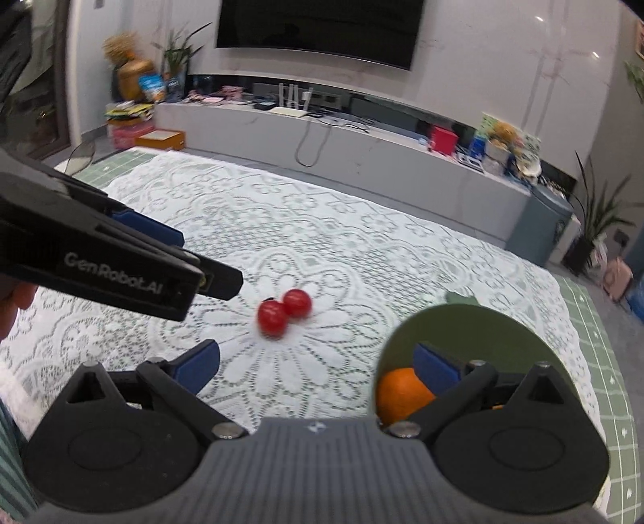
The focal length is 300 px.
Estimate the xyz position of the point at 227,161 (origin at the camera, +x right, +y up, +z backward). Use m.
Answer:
(-0.529, 0.648, -1.636)

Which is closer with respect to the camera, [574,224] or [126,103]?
[574,224]

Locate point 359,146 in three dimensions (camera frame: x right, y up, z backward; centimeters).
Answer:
(21.5, 63.6, -143.2)

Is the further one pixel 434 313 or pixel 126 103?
pixel 126 103

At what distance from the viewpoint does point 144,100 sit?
1.666 meters

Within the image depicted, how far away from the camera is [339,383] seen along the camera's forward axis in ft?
0.829

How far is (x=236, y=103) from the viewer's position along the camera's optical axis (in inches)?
63.77

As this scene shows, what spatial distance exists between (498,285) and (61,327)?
579 mm

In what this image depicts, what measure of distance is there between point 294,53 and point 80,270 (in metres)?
1.870

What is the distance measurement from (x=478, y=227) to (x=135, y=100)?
243.0 cm

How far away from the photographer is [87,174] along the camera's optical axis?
49.8 centimetres

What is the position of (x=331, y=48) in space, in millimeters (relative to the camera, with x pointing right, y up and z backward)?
(74, 1196, -1291)

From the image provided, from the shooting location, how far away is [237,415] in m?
0.215

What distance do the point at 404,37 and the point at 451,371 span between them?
1651 mm

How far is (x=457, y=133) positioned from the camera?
1461mm

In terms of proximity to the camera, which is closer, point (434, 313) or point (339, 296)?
point (434, 313)

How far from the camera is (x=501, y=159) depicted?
4.315 feet

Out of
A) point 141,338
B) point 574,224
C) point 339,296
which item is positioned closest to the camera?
point 141,338

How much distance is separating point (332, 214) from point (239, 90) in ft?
5.663

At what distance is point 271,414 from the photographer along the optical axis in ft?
0.723

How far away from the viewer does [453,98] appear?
4.346ft

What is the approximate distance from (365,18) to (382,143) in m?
0.717

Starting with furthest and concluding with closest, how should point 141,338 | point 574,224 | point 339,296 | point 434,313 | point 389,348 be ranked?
point 574,224 > point 339,296 > point 141,338 > point 434,313 > point 389,348
